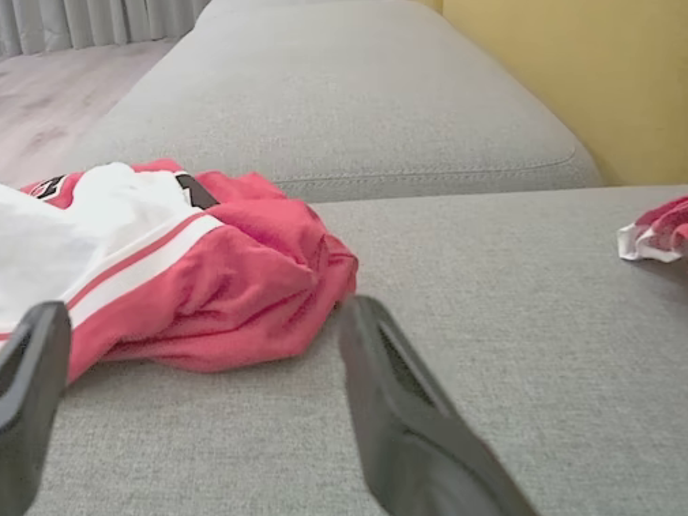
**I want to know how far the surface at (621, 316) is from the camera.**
Depth: 31.9 centimeters.

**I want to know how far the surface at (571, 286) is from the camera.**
Depth: 34.1 centimeters.

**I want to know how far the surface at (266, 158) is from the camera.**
Depth: 63.1 centimeters.

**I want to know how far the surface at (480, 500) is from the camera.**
Depth: 7.3 centimeters.

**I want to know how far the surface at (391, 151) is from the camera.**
Depth: 63.7 centimeters.

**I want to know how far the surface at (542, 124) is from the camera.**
Depth: 69.7 centimeters.

